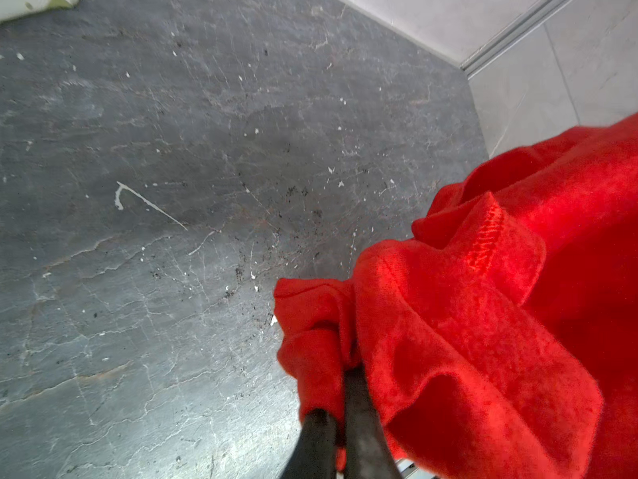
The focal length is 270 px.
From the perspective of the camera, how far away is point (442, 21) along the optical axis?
23.12 inches

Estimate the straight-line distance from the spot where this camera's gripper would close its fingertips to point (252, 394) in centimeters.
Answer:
22.4

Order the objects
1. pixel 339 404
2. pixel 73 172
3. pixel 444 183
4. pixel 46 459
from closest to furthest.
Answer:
1. pixel 339 404
2. pixel 46 459
3. pixel 73 172
4. pixel 444 183

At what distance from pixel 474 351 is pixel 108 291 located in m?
0.279

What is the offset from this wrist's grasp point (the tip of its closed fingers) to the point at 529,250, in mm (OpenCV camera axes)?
(61, -43, -14)

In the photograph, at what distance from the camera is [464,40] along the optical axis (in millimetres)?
642

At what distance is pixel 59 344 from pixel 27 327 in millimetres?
23

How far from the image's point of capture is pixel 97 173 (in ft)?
0.848

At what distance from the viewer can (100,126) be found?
0.266 meters

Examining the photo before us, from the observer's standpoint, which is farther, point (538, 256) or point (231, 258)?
point (231, 258)

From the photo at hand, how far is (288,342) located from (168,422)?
22.3 cm

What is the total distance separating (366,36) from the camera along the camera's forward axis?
19.80 inches

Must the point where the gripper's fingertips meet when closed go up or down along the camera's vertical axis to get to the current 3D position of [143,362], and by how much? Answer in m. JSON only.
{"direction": "down", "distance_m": 0.050}

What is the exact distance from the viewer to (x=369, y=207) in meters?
0.413

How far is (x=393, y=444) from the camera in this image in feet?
0.260

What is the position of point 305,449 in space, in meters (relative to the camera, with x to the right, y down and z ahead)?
(-0.003, 0.046, 0.066)

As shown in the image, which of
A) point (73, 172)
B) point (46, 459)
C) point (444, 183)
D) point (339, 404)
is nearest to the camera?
point (339, 404)

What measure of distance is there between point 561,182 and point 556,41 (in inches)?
30.80

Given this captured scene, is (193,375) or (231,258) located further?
(231,258)

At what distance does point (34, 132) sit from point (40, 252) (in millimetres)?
96

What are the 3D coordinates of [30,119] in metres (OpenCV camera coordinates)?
(-0.240, -0.095, 0.244)

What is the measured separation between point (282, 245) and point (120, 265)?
152 mm

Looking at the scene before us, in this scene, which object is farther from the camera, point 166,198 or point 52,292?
point 166,198

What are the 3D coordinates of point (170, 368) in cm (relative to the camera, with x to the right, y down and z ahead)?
(-13.0, 10.6, 25.6)

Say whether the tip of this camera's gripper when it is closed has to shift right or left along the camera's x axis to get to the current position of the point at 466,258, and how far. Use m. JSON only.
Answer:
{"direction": "right", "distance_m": 0.040}

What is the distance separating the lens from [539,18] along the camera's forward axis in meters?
0.577

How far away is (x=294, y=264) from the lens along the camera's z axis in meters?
0.333
